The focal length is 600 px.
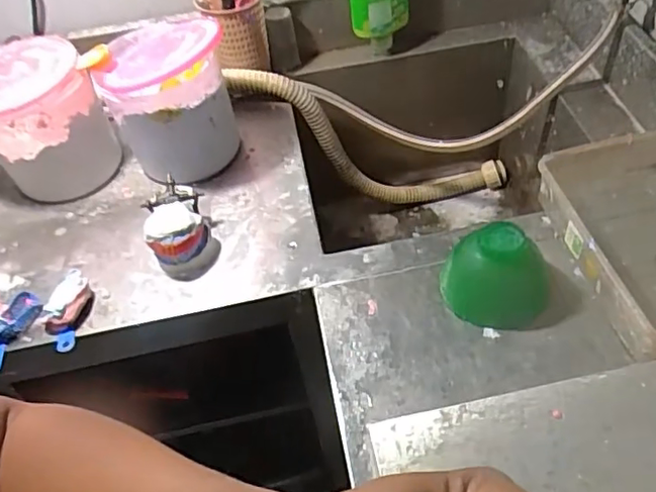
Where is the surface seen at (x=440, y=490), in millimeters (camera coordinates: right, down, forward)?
(44, 95, 231)

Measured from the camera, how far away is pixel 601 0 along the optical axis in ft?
2.863

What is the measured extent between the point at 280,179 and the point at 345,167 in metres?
0.238

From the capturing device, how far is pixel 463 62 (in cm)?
106.2

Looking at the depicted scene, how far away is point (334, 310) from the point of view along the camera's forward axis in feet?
2.238

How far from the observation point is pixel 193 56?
716mm

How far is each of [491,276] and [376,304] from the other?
5.22 inches

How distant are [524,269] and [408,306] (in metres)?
0.134

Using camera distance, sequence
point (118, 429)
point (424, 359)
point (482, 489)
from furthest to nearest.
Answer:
point (424, 359) → point (118, 429) → point (482, 489)

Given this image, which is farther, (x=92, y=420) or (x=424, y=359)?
(x=424, y=359)

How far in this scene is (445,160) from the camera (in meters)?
1.188

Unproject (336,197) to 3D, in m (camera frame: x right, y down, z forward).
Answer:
(0.017, -0.096, 1.192)

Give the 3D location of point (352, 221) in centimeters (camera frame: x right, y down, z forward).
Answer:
(4.8, -4.7, 116.4)

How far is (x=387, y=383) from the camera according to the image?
0.612 metres

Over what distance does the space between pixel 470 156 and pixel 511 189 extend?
0.107 meters

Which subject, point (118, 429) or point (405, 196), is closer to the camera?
point (118, 429)

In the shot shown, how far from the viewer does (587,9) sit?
35.21 inches

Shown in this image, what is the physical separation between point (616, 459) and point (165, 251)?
519 millimetres

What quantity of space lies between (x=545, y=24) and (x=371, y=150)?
0.389 metres

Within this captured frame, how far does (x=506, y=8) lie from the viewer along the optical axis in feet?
3.306

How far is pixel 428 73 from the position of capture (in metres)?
1.104

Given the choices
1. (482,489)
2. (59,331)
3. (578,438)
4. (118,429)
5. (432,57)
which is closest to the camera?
(482,489)

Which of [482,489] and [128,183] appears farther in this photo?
[128,183]
